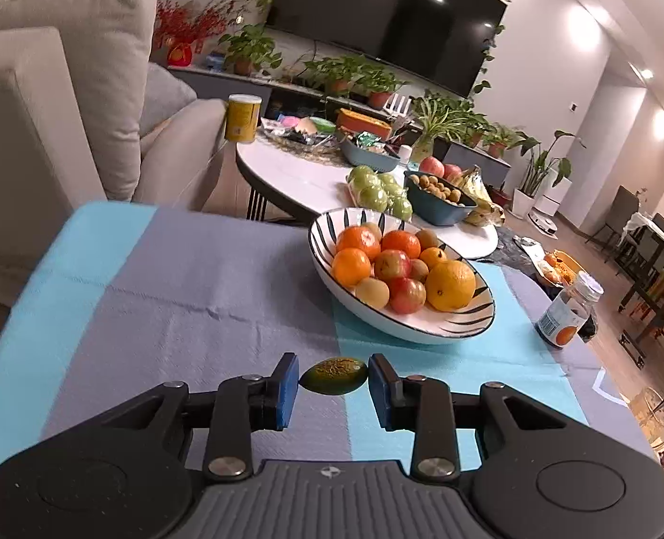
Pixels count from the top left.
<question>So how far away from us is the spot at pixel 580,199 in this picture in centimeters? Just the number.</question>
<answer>357</answer>
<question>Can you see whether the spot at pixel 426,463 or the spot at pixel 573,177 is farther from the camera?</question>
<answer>spot at pixel 573,177</answer>
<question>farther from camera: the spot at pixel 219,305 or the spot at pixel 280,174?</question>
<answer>spot at pixel 280,174</answer>
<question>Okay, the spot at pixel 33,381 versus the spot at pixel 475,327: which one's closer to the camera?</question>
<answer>spot at pixel 33,381</answer>
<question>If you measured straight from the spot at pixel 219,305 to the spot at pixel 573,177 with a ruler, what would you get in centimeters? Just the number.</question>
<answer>454</answer>
